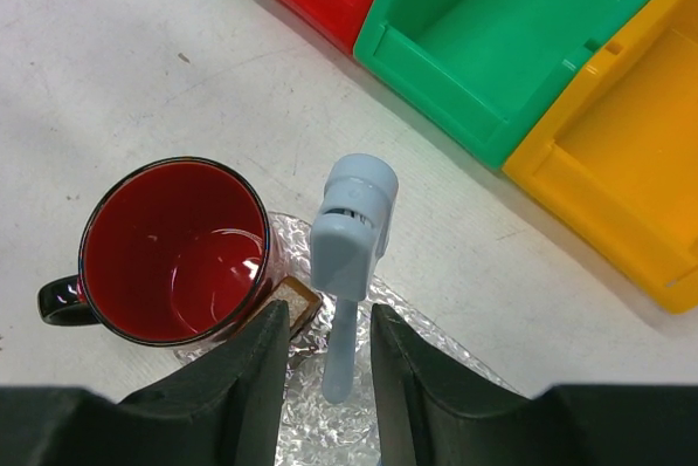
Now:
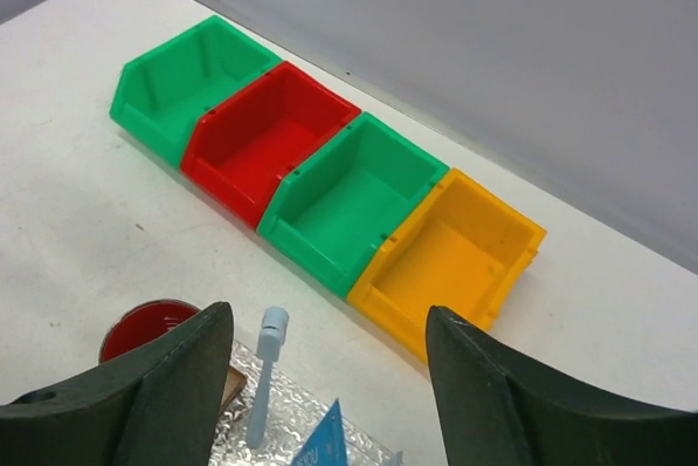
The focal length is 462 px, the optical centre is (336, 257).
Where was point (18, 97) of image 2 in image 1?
out of view
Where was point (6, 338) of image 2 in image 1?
[15, 214]
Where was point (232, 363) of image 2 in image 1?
[309, 264]
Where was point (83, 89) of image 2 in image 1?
out of view
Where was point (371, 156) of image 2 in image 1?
out of view
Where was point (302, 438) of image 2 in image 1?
hidden
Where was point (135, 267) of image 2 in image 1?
[176, 117]
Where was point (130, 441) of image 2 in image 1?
on the gripper
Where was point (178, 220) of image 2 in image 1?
[237, 46]
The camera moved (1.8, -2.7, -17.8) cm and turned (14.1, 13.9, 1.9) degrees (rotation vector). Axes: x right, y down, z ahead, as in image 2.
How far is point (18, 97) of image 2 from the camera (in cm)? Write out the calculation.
In image 1: out of view, so can't triangulate
Depth ≈ 58.0 cm
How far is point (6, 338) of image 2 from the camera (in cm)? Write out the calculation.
In image 1: (15, 214)
Lens distortion: small
With the camera's turn undone = (15, 214) rotated by (-14.1, -13.9, -1.9) degrees = (-195, 348)
Parallax in x = -195 - 6 = -201 px
Pixels from centre = -195 - 336 = -531 px
Depth = (focal length · move right - pixels from centre · move ahead) / parallax = (462 · 1.8 - (-531) · (-17.8)) / (-201) = (831.6 - 9451.8) / (-201) = -8620.2 / (-201) = 42.9 cm
